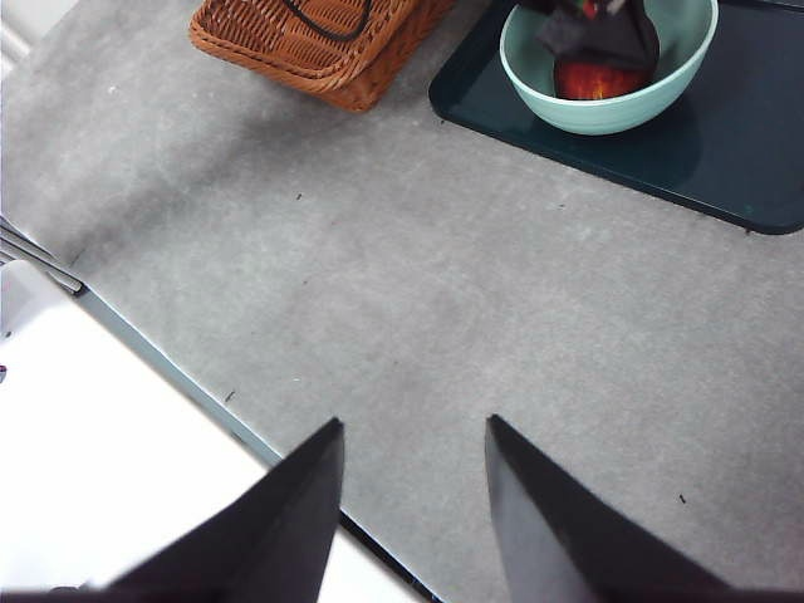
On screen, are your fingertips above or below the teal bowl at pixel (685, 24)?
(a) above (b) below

(b) below

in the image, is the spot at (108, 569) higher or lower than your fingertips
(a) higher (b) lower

(b) lower

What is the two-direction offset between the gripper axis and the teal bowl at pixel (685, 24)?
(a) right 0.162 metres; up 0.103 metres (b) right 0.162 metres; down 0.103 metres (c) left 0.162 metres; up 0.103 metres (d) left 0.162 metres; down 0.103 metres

(a) right 0.162 metres; up 0.103 metres

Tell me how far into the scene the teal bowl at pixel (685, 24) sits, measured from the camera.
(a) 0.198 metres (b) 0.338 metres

(b) 0.338 metres

